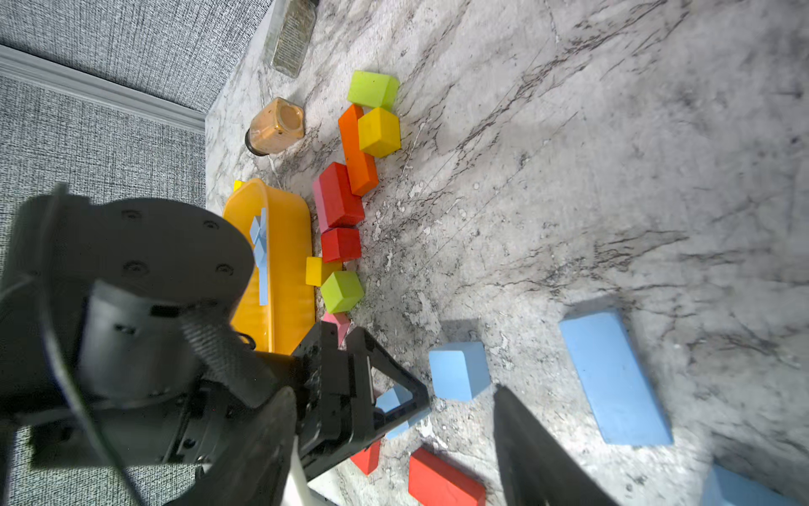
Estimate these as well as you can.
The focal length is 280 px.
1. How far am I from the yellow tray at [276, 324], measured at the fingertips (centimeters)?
approximately 25.0 cm
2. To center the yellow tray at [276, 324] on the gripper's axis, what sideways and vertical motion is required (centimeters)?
13.0 cm left / 12.1 cm down
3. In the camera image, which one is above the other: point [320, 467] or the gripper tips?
the gripper tips
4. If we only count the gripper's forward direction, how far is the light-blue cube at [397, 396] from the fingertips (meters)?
approximately 0.093 m
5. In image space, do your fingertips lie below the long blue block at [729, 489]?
no
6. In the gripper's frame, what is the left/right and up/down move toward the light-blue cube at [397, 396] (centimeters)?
0.1 cm right / 11.7 cm down
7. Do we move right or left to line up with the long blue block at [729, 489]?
right
